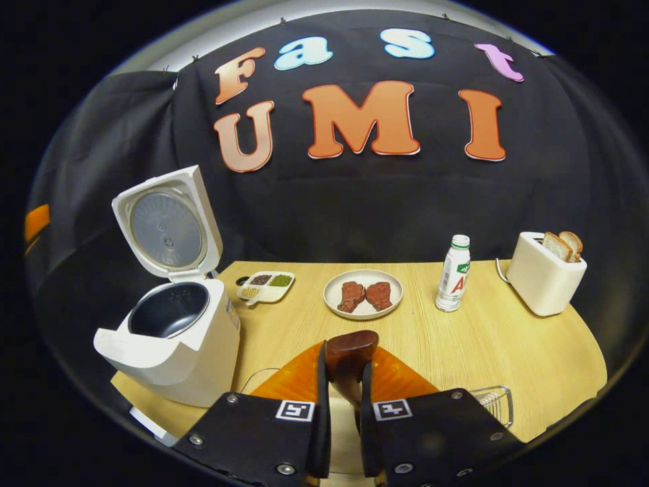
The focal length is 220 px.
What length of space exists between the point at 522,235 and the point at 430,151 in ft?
1.340

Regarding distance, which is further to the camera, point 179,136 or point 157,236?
point 179,136

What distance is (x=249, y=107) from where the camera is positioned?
0.665 metres

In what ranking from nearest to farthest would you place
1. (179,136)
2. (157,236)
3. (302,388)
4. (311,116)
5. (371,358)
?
(302,388) → (371,358) → (157,236) → (311,116) → (179,136)

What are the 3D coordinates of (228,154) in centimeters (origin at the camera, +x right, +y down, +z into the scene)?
(-41.4, -42.4, 78.7)

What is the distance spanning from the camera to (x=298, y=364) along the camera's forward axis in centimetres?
10.9

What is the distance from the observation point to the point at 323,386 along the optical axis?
8.5 centimetres

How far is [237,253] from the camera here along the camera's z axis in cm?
102.0

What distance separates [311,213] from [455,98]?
0.724 metres

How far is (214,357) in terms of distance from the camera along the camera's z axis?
0.268 m

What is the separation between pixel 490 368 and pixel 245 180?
1.009m

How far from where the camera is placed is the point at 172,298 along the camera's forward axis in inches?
15.40

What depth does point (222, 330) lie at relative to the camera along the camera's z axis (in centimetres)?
33.0

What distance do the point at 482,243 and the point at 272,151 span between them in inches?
34.39

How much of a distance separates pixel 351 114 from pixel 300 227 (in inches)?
20.09

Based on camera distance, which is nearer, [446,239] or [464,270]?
[464,270]

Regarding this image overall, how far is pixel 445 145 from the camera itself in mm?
562

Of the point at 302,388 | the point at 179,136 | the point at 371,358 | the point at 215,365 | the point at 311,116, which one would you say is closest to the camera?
the point at 302,388

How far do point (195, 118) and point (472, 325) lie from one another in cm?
135.6

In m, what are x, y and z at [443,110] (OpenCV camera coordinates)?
(0.375, -0.500, 0.504)

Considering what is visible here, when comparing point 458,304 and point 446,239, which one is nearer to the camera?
point 458,304

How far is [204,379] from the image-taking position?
214 mm

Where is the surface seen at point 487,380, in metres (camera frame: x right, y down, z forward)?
(0.273, 0.268, 0.217)
